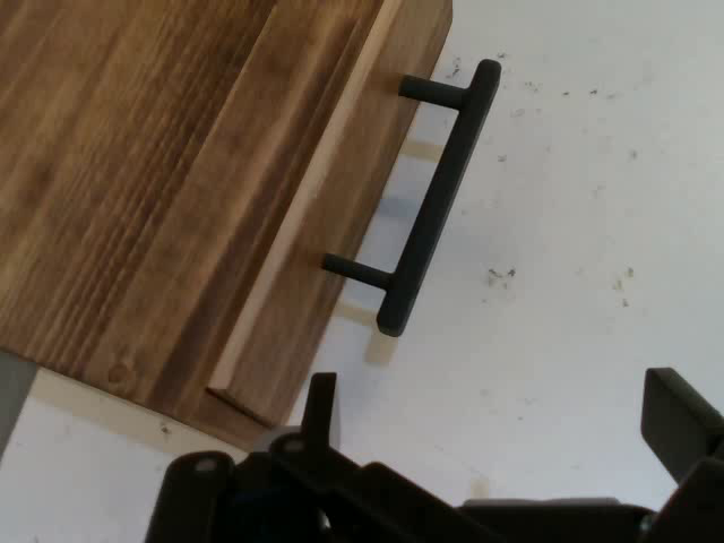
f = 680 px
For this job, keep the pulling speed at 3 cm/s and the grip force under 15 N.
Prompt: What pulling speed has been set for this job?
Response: The pulling speed is set at 3 cm/s.

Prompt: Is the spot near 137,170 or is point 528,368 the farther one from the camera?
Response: point 528,368

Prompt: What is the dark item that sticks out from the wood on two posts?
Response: It is a black pull handle.

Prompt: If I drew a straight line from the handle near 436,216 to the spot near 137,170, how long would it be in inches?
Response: approx. 6.3in

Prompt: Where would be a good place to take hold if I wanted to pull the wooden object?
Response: Around the middle of the bar

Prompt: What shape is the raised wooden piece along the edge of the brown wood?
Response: It is a long, narrow rectangular block.

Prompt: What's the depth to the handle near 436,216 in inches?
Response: approx. 15.3in

